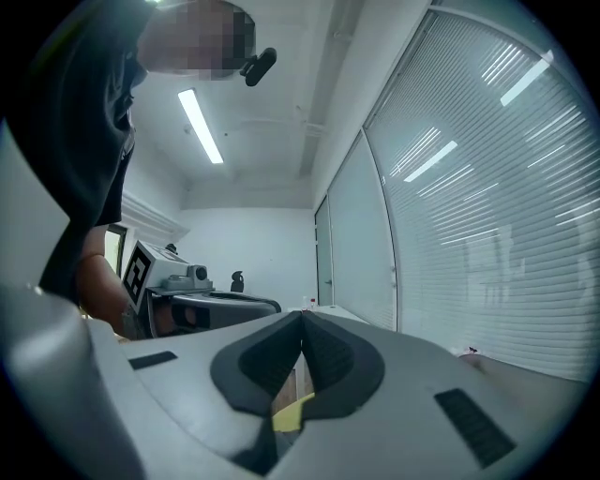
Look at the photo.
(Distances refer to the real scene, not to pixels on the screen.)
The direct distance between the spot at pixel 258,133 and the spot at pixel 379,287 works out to 2.8m.
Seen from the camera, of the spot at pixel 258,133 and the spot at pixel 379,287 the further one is the spot at pixel 258,133.
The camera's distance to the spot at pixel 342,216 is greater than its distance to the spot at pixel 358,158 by 0.4m.
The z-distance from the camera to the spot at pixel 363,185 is 1.1m.
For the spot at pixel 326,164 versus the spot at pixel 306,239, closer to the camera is the spot at pixel 326,164.
